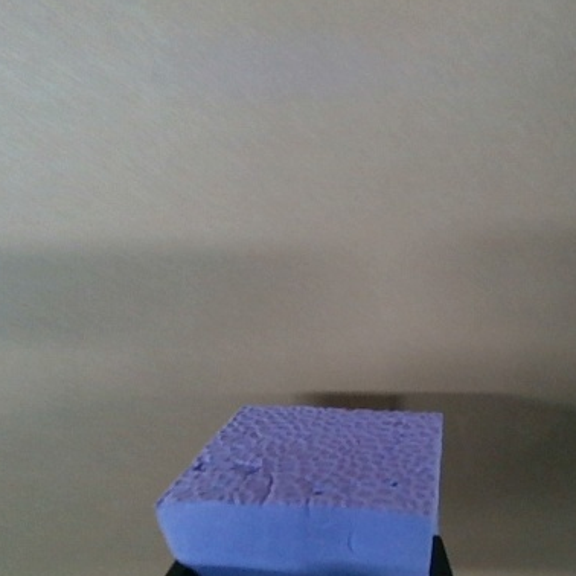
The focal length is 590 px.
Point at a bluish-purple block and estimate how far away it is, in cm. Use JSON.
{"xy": [304, 512], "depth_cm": 12.5}
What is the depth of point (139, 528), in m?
0.228
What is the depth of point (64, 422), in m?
0.216
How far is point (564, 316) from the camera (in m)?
0.193
